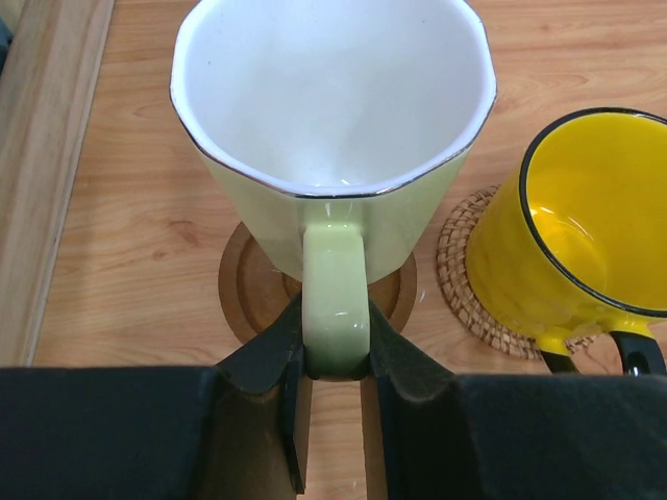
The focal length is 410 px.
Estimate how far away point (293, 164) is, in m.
0.17
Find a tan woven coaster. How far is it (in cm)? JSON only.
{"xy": [456, 228], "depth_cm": 24.3}
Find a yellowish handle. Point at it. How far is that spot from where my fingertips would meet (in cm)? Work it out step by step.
Where the fingertips would meet: at (337, 304), depth ≈ 14.9 cm
Yellowish handle: at (337, 328), depth ≈ 10.1 cm
Forward = object depth - fingertip depth = 10.1 - 14.9 = -4.8 cm
Right of the fingertips ≈ 0.0 cm
Down from the fingertips ≈ 0.0 cm
Distance = √(forward² + right² + down²) = √((-4.8)² + 0.0² + 0.0²) = 4.8 cm
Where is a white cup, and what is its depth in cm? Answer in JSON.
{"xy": [335, 115], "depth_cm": 16.3}
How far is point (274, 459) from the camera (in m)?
0.06
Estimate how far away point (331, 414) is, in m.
0.21
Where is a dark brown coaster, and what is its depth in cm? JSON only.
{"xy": [255, 292], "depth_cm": 22.4}
